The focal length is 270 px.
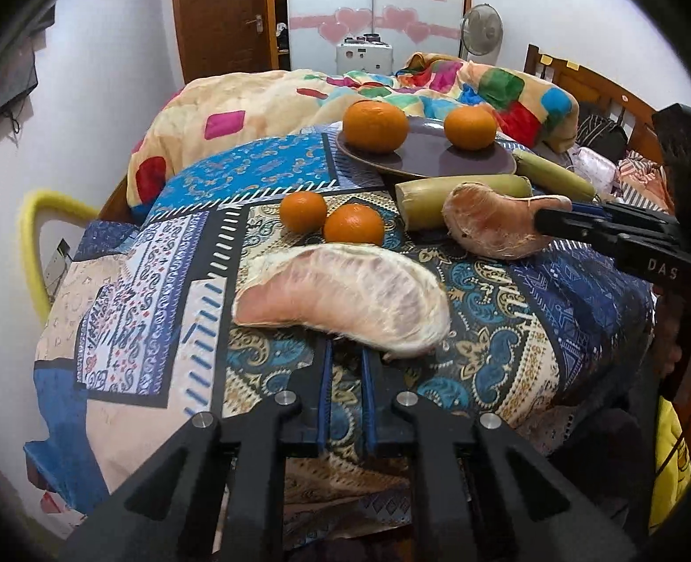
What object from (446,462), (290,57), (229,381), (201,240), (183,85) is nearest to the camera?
(446,462)

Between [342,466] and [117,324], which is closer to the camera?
[342,466]

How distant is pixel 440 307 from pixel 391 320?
21 millimetres

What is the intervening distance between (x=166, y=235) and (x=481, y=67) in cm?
94.6

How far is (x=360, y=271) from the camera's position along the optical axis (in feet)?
0.389

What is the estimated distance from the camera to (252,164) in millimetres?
271

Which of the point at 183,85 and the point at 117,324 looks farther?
the point at 183,85

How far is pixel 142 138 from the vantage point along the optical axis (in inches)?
19.52

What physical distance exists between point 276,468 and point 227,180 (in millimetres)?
271

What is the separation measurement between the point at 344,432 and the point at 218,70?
9.208ft

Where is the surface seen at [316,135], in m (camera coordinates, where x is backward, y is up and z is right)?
(-0.307, 0.184, -0.037)

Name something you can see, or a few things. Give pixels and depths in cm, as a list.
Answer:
- patterned bedspread [492, 310]: 13.8 cm

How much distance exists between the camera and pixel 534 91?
45.1 cm

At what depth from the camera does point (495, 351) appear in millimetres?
121

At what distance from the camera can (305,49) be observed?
4.576 ft

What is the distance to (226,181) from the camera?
250 millimetres

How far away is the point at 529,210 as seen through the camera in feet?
0.472

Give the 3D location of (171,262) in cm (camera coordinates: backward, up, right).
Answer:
(-17.4, 1.4, -13.1)
